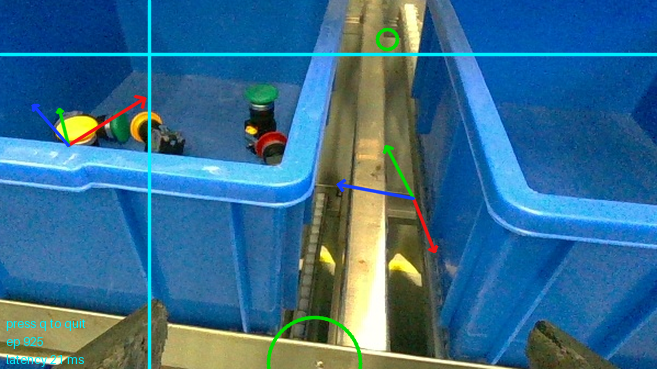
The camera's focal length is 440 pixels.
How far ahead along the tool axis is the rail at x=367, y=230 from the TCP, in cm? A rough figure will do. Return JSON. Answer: {"estimate_cm": 25}
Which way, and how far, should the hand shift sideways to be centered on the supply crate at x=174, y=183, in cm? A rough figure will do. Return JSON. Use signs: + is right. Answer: {"right_cm": -8}
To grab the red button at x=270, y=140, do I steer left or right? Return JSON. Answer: {"estimate": "left"}
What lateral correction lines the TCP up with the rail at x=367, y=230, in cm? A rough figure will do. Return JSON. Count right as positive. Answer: {"right_cm": 4}
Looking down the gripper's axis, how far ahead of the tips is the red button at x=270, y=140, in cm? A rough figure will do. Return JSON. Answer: {"estimate_cm": 43}
